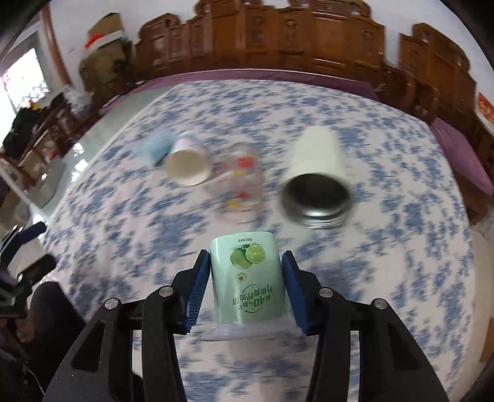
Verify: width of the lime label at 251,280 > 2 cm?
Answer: Yes.
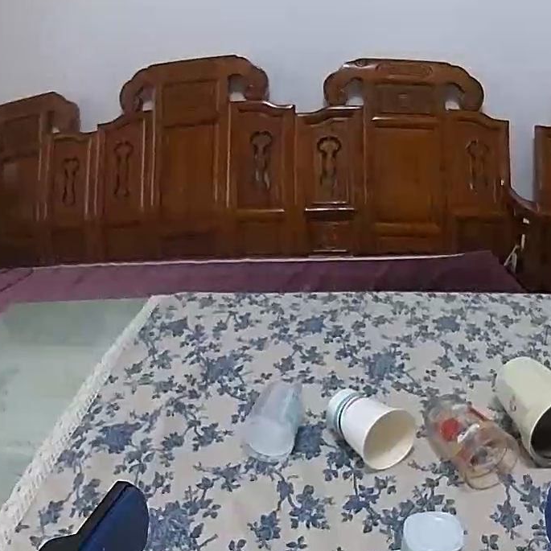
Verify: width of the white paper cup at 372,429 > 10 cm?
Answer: No.
